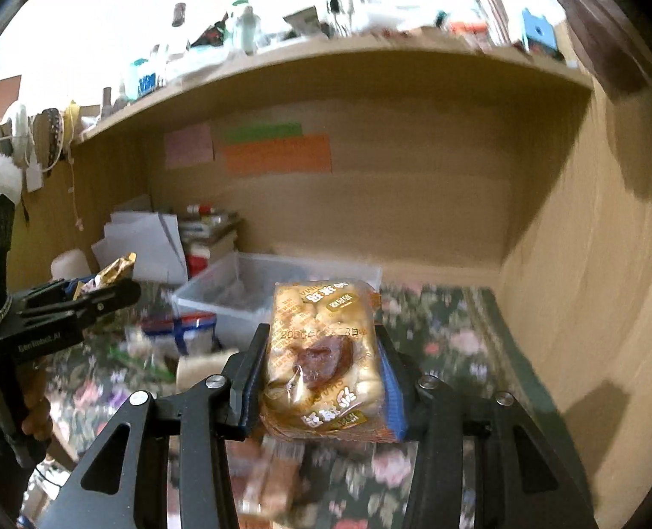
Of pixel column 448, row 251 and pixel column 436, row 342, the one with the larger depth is pixel column 448, row 251.
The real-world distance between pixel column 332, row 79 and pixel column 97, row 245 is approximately 20.7 in.
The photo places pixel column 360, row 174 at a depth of 16.2 in.
